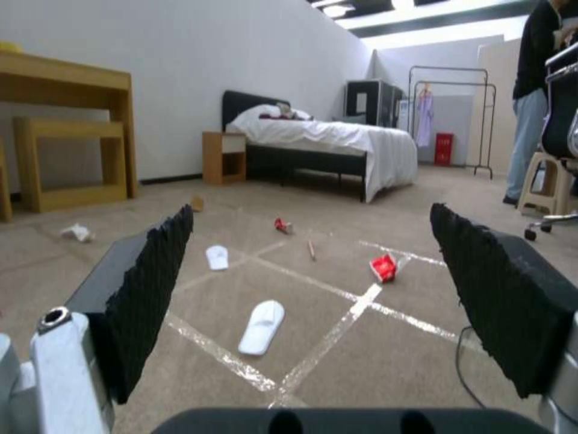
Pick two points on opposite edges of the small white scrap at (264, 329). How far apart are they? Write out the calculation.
Real size: about 10.1 cm
Edges: (248, 321), (274, 335)
Apparent size = sqrt((274 - 248)^2 + (335 - 321)^2) = 30 px
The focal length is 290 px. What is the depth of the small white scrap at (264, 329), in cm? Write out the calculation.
Depth = focal length * real size / apparent size = 290 * 10.1 / 30 = 97.6 cm
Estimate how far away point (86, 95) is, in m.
2.369
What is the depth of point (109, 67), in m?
2.683
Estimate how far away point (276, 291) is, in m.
1.186
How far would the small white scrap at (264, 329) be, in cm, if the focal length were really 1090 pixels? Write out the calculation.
Depth = focal length * real size / apparent size = 1090 * 10.1 / 30 = 367.0 cm
